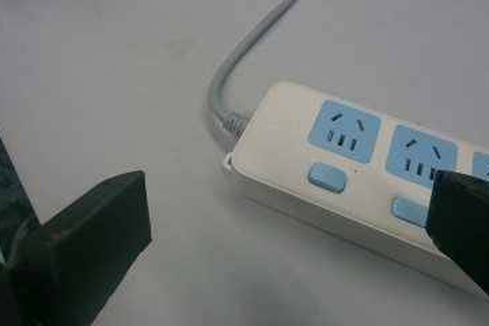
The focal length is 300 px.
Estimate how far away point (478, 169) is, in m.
0.154
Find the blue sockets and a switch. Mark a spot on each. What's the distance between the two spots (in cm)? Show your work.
Blue sockets: pixel (344, 131), depth ≈ 16.4 cm
Switch: pixel (326, 178), depth ≈ 14.6 cm
Difference across the image ≈ 2.9 cm
Depth difference = 16.4 - 14.6 = 1.8 cm
Total distance = sqrt(difference across the image^2 + depth difference^2) = sqrt(2.9^2 + 1.8^2) = 3.4 cm
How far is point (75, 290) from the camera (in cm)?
6.2
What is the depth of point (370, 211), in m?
0.141
